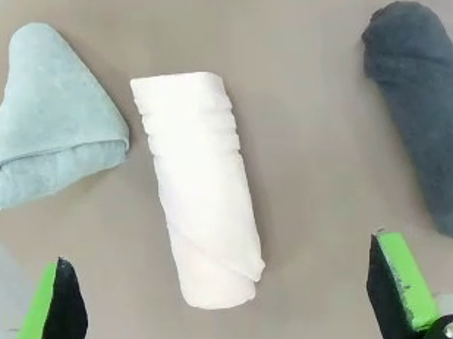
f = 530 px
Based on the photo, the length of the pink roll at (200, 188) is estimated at 8.5 inches.
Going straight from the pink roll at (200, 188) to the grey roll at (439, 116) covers 8.3 inches.
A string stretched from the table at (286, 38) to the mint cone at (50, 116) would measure 9.2 inches.
